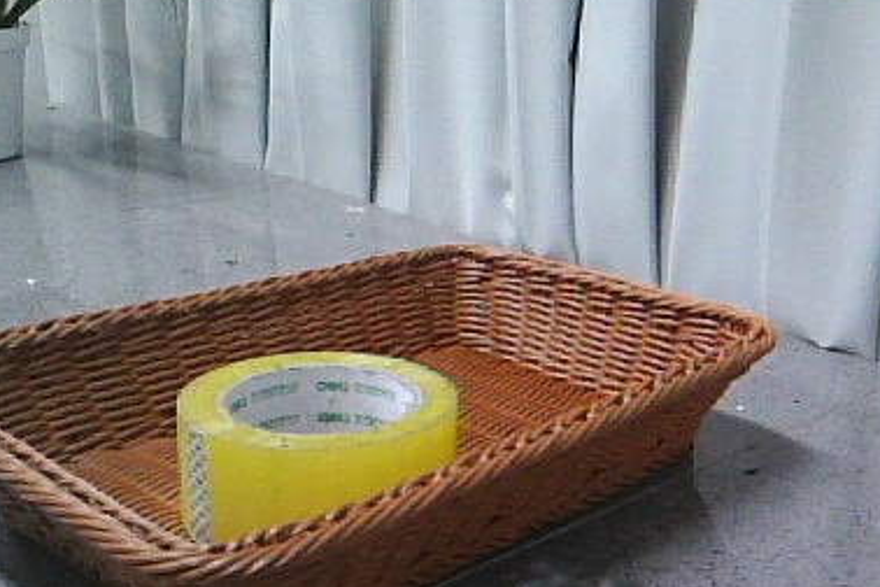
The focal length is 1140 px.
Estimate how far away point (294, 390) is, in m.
0.488
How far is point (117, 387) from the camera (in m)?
0.533
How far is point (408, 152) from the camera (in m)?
1.018
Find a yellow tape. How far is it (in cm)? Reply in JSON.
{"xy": [331, 415], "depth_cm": 49.6}
